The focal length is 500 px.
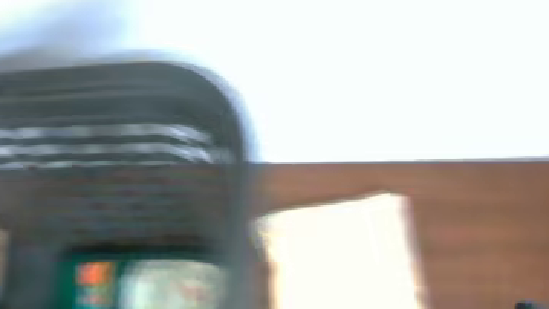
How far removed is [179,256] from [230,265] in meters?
0.243

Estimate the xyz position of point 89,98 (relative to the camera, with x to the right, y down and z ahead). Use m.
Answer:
(-0.114, -0.034, 0.303)

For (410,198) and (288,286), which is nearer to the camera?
(288,286)

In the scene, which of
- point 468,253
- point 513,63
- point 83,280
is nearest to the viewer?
point 513,63

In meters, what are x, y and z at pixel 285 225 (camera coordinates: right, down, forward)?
(0.011, 0.074, 0.518)

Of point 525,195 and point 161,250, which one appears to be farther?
point 525,195

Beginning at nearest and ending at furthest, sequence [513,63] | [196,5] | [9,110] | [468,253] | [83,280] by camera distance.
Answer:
1. [9,110]
2. [196,5]
3. [513,63]
4. [83,280]
5. [468,253]

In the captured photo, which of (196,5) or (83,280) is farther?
(83,280)

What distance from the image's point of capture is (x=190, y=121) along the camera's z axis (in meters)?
0.310

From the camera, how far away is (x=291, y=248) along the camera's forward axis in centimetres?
50.2

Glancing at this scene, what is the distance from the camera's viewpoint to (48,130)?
33.3cm

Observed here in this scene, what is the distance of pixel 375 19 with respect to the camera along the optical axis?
14.09 inches

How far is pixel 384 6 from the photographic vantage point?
1.136 feet

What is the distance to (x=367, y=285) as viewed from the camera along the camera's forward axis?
472 mm

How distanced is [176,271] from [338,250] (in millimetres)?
158

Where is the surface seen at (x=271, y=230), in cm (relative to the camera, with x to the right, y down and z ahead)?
(-0.3, 7.8, 51.8)

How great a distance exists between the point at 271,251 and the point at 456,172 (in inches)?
8.43

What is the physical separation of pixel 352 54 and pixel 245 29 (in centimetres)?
8.7

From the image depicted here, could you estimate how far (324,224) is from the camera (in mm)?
508

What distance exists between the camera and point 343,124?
0.491m

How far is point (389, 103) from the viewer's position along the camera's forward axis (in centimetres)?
45.3

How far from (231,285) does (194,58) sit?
246 mm

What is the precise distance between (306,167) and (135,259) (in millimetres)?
207
